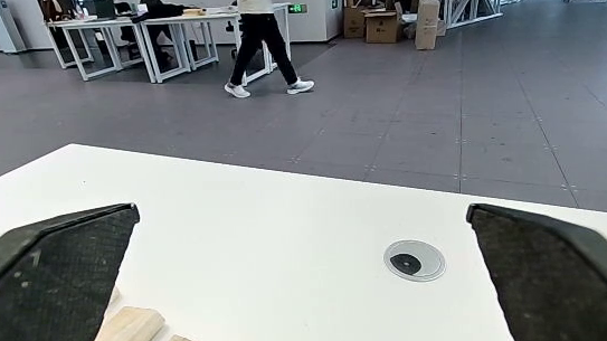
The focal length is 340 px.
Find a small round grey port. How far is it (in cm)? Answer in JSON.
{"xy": [414, 261], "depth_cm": 33.9}
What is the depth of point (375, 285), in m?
0.312
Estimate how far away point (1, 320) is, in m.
0.055
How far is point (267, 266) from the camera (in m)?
0.350
